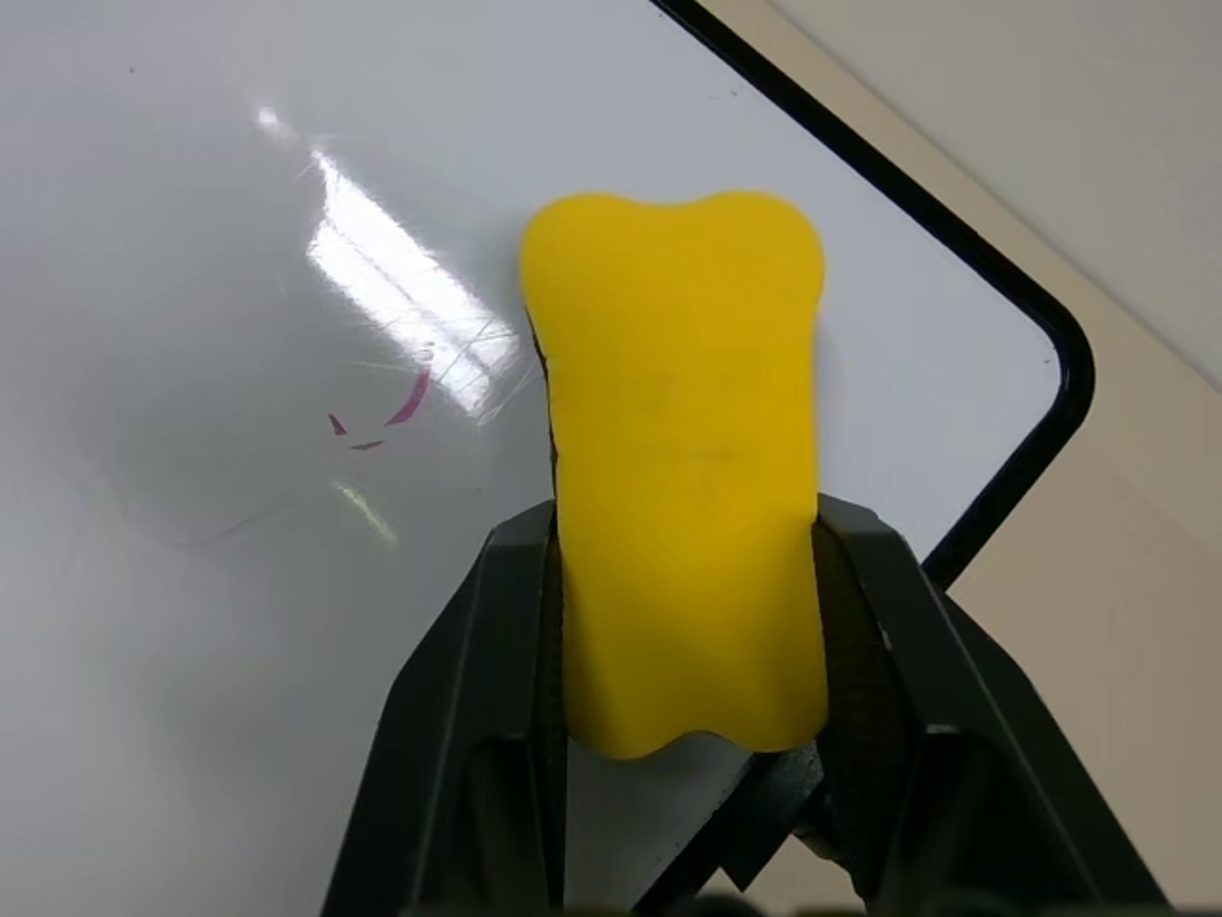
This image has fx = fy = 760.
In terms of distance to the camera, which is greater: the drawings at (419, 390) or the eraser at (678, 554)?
the drawings

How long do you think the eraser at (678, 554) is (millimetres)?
65mm

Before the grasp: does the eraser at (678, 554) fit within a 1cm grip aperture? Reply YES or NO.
NO

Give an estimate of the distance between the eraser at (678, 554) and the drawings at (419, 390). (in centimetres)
5.0cm

